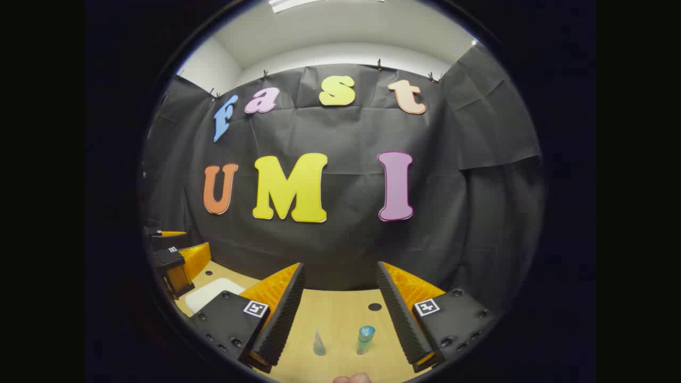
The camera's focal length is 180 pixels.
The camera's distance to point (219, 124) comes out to 0.78 m.
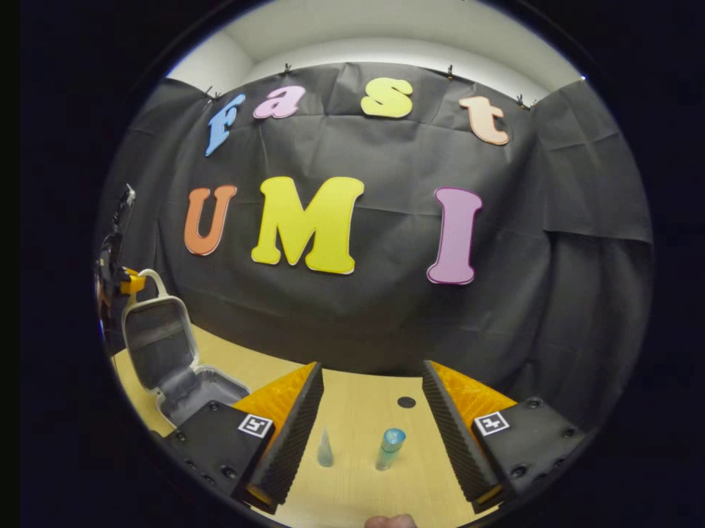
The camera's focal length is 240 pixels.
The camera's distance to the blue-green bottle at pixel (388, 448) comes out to 0.27 m.
